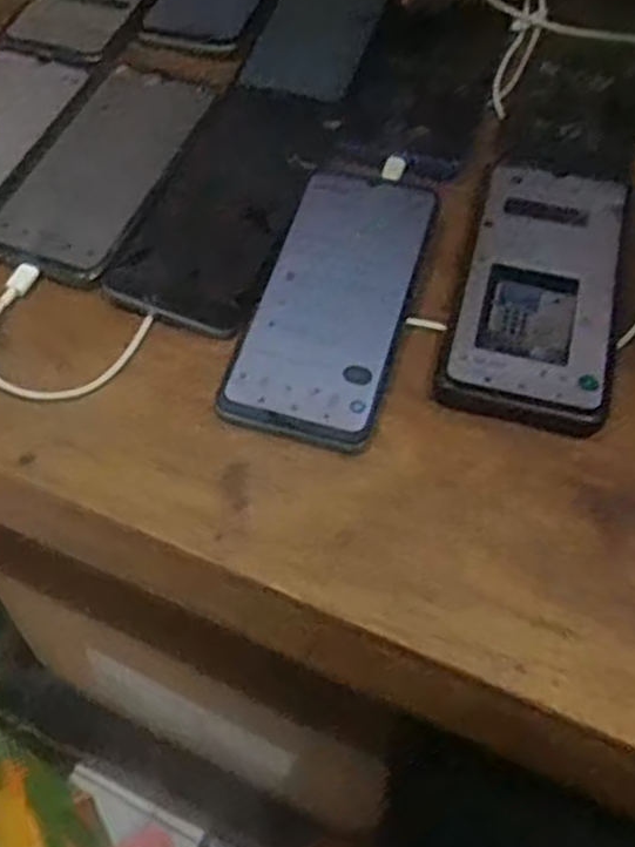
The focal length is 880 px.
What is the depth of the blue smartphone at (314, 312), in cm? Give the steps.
Edges: (363, 177), (288, 437)
True span parallel to the image plane ≈ 13.7 cm
Span in pixels = √((363 - 288)² + (437 - 177)²) = 271 px
Distance = focal length · true span / span in pixels = 880 · 13.7 / 271 = 44.5 cm
